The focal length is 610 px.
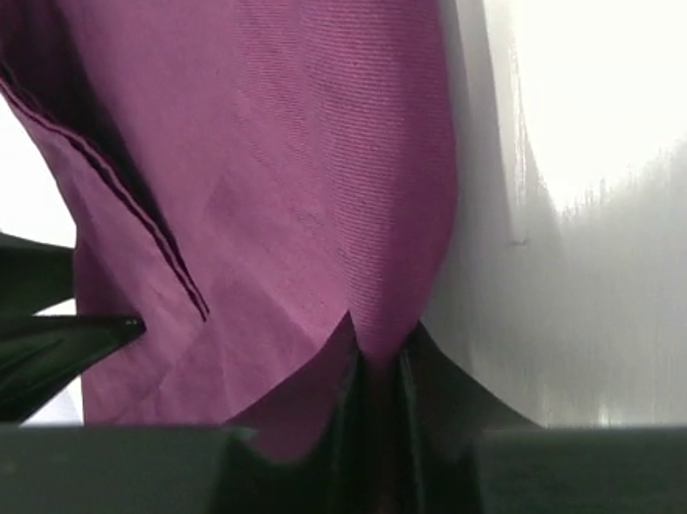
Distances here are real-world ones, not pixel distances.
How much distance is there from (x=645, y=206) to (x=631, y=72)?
0.065 ft

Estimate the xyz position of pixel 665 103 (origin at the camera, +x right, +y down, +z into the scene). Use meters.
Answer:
(0.044, -0.021, 0.078)

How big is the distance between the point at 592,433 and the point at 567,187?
0.069 metres

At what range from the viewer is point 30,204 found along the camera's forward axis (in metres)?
0.475

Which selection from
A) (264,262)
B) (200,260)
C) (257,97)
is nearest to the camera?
(257,97)

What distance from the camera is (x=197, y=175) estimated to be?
203 mm

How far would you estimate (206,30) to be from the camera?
0.166m

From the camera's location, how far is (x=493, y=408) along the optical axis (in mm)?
81

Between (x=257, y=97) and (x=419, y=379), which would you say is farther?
(x=257, y=97)

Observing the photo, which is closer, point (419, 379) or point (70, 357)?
point (419, 379)

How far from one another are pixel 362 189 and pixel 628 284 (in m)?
0.050

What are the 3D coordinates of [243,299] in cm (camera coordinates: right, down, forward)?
(-3.3, 1.4, 20.8)

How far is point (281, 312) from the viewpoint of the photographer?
0.187 meters

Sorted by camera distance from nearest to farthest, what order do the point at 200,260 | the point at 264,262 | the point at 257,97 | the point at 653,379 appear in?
1. the point at 653,379
2. the point at 257,97
3. the point at 264,262
4. the point at 200,260

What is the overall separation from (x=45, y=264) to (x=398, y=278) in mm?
239

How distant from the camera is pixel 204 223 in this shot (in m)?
0.210

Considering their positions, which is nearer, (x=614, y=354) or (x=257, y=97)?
(x=614, y=354)

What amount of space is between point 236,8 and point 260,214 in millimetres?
56

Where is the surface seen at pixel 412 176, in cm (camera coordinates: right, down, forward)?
(1.3, -1.5, 11.0)

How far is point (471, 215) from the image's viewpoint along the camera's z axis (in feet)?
0.377

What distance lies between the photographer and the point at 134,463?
0.113 feet

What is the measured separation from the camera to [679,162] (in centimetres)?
7.9
